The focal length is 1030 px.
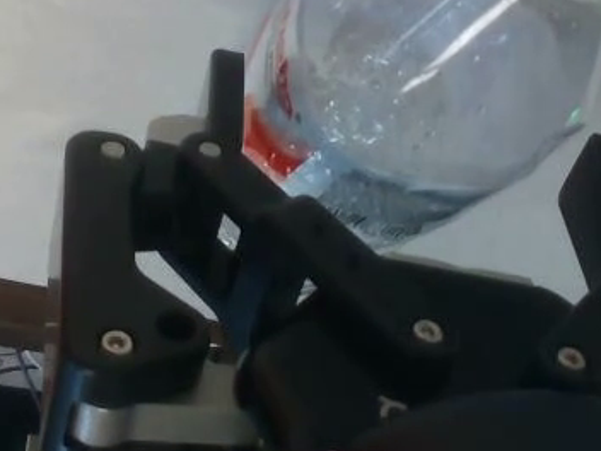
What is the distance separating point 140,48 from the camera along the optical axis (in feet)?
1.025

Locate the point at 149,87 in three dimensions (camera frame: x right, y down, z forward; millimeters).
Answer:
(-49, -45, 340)

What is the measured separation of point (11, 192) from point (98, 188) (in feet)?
1.051

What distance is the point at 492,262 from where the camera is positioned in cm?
51.1

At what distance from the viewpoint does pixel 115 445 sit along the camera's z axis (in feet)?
0.471

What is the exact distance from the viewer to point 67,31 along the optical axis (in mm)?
307

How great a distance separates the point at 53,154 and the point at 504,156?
0.248 meters

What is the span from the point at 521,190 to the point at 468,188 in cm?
19.1

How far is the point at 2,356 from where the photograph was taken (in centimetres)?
141.8

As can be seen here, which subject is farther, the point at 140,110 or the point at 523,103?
the point at 140,110

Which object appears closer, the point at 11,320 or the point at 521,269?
the point at 521,269

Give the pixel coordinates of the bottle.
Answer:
(437,48)

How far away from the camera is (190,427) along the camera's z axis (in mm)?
145

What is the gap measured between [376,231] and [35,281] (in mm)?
442

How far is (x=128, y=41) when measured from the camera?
309mm

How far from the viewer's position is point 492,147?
207 mm

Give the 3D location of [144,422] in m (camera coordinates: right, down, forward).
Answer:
(-0.022, 0.027, 0.142)

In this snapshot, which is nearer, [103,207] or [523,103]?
[103,207]
